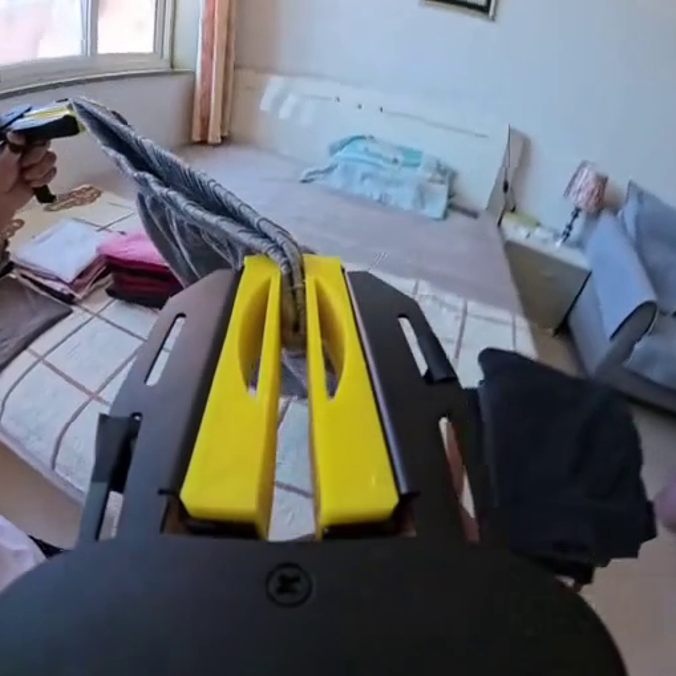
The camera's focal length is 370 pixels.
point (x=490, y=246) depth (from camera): 2.07 m
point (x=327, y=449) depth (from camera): 0.07 m
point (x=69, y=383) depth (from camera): 0.83 m
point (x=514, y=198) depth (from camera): 2.63 m
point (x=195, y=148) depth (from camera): 2.45 m
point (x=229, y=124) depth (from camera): 2.67 m
